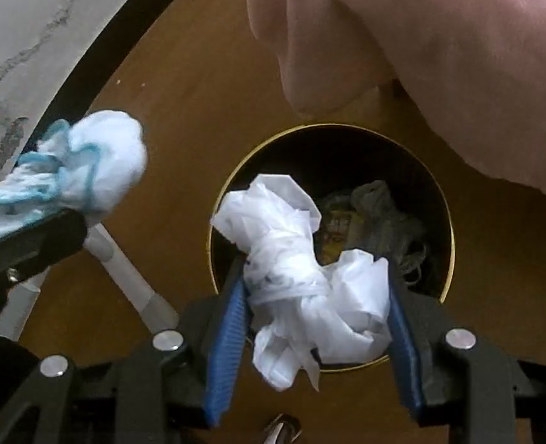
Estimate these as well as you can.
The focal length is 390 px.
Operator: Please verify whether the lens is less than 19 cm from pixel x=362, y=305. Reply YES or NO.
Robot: YES
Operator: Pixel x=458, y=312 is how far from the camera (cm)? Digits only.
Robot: 51.8
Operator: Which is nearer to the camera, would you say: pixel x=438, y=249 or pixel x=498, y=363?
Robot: pixel x=498, y=363
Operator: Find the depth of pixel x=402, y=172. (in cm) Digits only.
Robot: 40.1
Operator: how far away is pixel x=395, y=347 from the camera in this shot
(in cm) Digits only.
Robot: 8.8
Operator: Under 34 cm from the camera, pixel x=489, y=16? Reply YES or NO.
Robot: YES
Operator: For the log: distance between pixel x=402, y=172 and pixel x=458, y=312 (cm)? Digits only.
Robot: 25.9
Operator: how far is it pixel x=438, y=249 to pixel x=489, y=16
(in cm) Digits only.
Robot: 26.6
